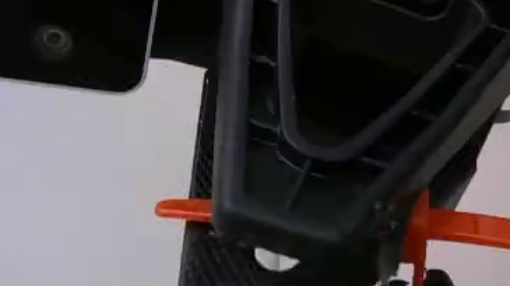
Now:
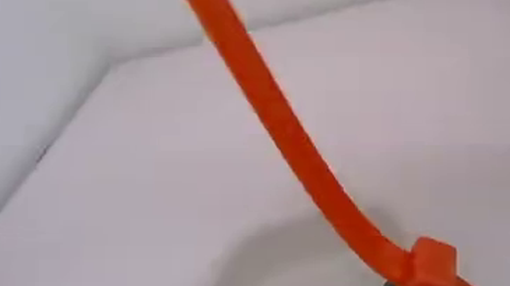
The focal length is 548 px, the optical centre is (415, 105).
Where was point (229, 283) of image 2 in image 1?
out of view
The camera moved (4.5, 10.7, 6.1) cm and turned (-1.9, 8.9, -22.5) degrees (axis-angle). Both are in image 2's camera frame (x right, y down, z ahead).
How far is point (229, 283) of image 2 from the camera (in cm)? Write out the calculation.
Match in image 1: out of view, so can't triangulate
Depth by eye ≈ 40.2 cm
